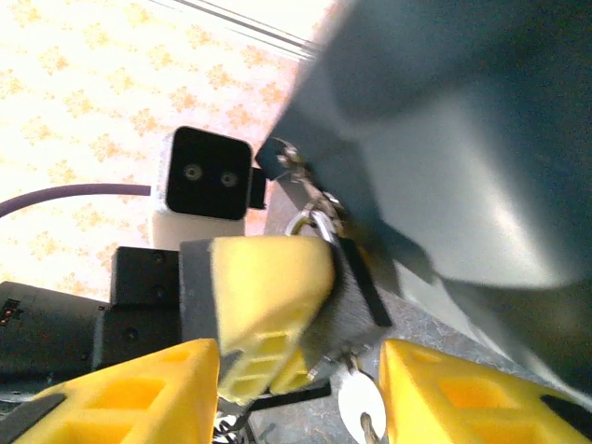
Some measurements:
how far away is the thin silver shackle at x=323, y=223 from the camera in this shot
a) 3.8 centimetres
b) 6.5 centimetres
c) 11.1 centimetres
c)

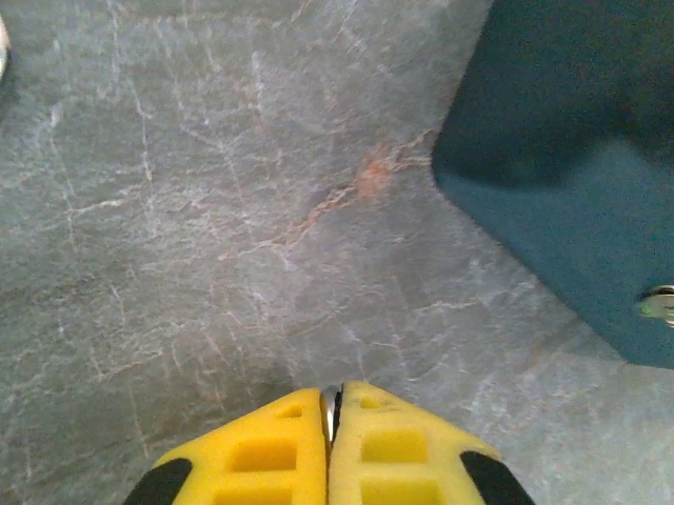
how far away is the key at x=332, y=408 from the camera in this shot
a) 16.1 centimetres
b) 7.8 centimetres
b)

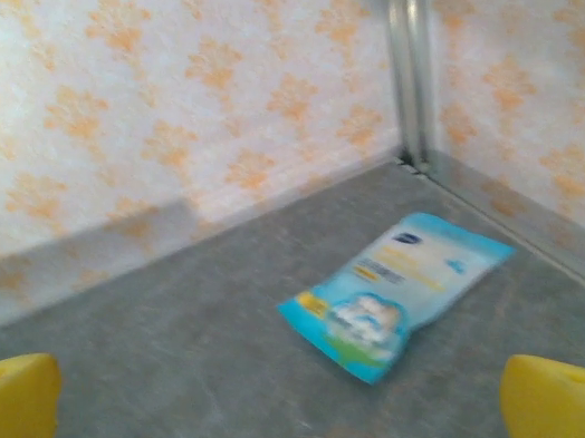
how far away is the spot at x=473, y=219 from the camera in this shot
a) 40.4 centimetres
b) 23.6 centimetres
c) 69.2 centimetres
a)

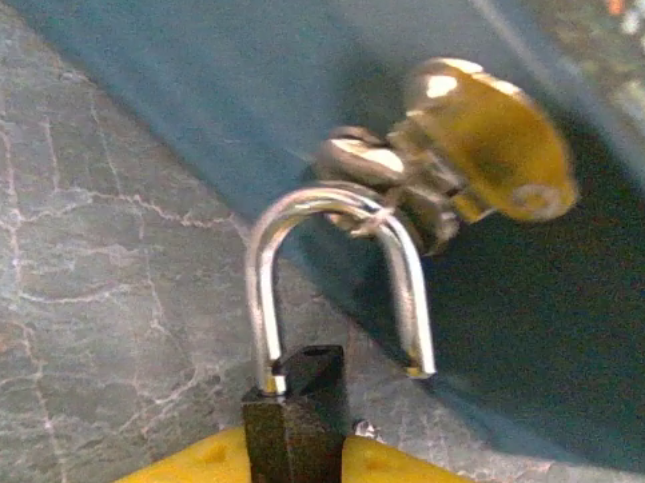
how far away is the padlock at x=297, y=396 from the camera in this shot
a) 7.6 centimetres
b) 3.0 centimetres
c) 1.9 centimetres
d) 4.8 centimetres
a)

